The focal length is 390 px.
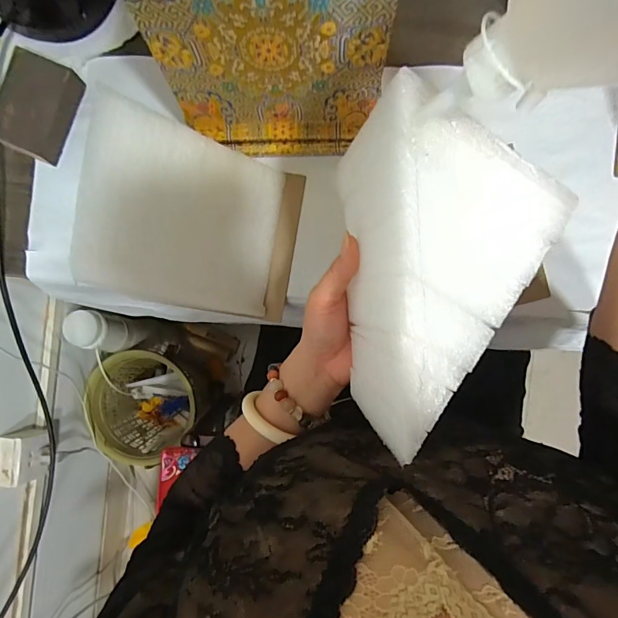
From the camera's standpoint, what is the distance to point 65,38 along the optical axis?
1.617 feet

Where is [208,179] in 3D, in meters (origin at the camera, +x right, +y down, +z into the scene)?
(-0.098, -0.121, 0.401)

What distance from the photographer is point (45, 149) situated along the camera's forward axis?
45.7 centimetres

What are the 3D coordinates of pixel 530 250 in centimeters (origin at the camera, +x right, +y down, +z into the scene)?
(11.1, -2.7, 20.7)

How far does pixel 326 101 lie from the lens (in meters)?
0.392

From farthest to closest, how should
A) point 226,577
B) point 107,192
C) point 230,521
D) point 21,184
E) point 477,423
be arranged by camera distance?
point 477,423 → point 21,184 → point 107,192 → point 230,521 → point 226,577

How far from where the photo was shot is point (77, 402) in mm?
835

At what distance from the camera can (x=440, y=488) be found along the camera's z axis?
0.250 metres

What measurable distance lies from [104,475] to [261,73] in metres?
0.977

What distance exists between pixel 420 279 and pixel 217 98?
0.944 feet

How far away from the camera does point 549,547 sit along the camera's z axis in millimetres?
211

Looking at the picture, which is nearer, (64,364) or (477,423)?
(477,423)

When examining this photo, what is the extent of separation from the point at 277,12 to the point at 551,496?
1.220 feet

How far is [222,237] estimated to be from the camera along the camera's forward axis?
412mm

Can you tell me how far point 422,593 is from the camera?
0.180 metres

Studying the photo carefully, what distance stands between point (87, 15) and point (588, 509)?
66.4 centimetres

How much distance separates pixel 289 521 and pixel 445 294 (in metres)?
0.164

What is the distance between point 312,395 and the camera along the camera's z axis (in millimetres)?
346

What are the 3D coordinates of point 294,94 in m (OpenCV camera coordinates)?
(-0.014, -0.185, 0.381)

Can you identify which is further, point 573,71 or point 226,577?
point 226,577

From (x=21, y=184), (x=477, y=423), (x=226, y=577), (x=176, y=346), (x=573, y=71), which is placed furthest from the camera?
(x=176, y=346)

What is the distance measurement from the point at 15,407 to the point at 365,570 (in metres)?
0.733

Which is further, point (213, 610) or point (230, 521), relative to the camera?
point (230, 521)
